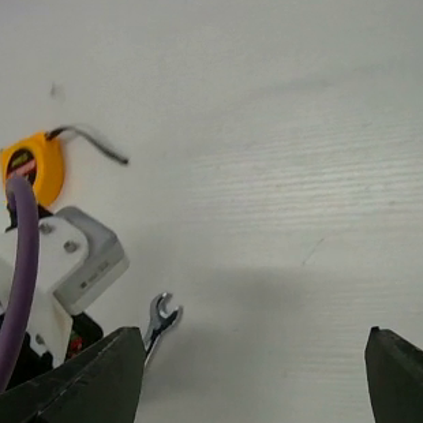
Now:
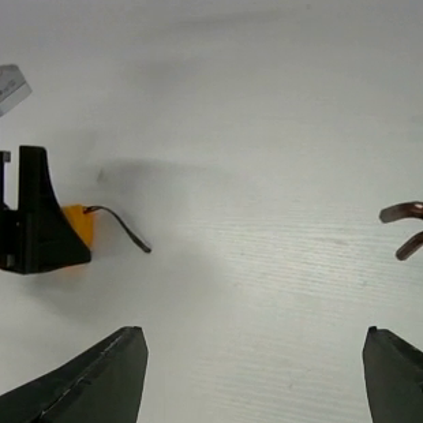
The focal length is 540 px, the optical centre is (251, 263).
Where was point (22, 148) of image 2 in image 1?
moved
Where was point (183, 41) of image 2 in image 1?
out of view
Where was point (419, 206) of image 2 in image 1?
moved
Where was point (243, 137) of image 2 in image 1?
out of view
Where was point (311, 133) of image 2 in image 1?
out of view
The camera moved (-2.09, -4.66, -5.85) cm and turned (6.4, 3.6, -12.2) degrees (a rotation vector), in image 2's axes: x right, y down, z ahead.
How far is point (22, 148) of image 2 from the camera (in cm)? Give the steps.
In image 1: it moved, so can't triangulate
Estimated depth: about 40.8 cm
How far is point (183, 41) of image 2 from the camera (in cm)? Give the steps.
In image 1: out of view, so can't triangulate
Estimated depth: about 51.2 cm
